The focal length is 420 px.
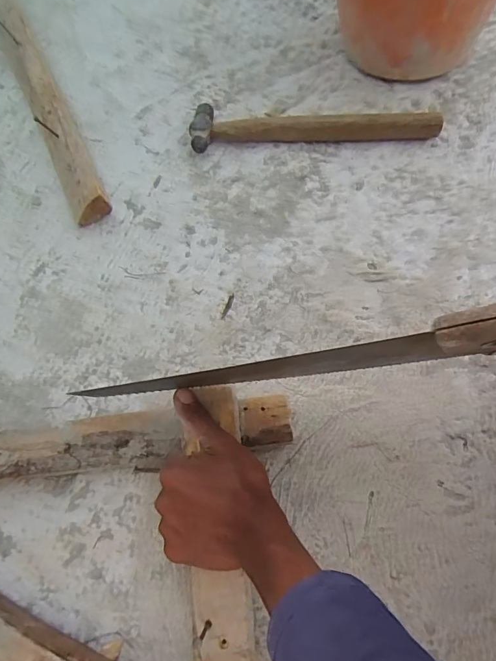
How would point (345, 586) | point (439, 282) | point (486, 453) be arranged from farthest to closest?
1. point (439, 282)
2. point (486, 453)
3. point (345, 586)

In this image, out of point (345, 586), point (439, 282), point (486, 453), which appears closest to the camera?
point (345, 586)

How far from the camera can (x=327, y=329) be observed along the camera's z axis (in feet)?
1.62

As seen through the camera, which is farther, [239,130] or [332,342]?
[239,130]

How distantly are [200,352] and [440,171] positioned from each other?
40.2 cm

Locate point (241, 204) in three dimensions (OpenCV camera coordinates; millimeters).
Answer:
(-7, -165, 570)

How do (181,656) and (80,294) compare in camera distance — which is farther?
(80,294)

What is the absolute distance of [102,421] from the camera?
1.404ft

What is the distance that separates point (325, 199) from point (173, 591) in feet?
1.61

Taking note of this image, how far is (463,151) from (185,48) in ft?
1.46

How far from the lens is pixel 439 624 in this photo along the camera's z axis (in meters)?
0.37

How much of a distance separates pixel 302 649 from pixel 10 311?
0.49 metres

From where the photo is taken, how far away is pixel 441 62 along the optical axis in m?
0.61

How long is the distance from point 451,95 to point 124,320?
55.8 centimetres

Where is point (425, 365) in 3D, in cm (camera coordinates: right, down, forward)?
(20.1, 4.1, 46.6)

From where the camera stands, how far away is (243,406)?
1.414ft

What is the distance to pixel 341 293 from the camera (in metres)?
0.51

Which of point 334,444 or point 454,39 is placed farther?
point 454,39

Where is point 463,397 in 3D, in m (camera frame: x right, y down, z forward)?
(0.238, 0.075, 0.451)

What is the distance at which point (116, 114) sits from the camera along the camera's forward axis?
64.1 centimetres

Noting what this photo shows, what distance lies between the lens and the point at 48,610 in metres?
0.40

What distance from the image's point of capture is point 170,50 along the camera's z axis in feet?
2.25

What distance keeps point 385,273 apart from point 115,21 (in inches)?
23.46
